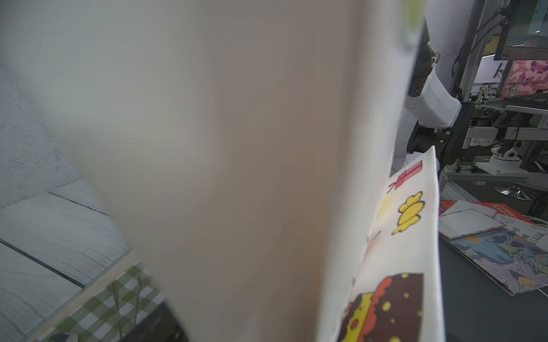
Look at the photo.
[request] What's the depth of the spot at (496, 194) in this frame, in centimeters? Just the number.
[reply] 94.2
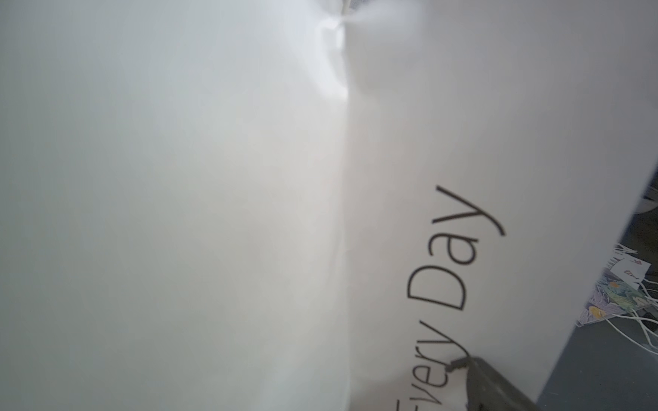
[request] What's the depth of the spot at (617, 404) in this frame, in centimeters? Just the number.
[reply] 34.0
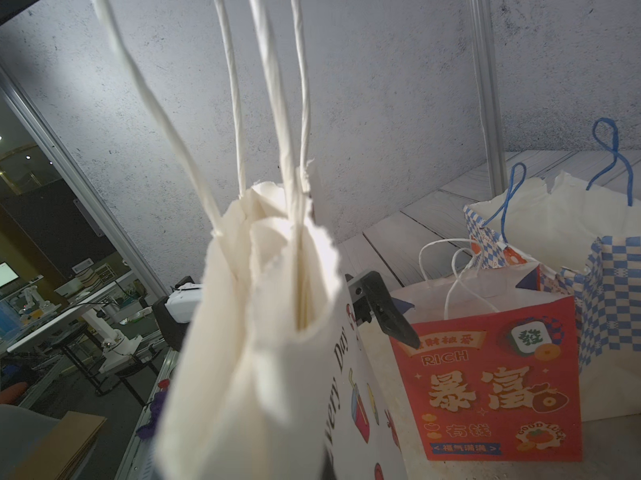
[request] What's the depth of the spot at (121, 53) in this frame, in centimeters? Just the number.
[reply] 50.9
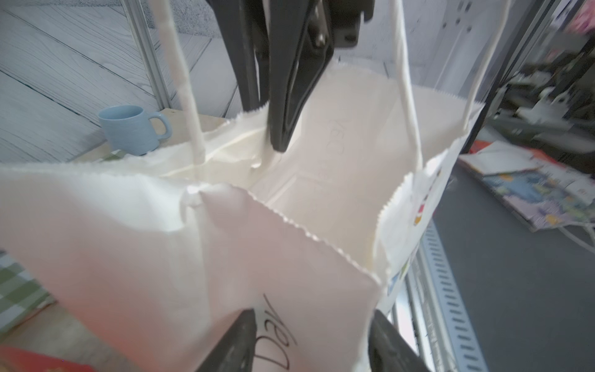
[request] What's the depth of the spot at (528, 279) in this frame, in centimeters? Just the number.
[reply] 36.7
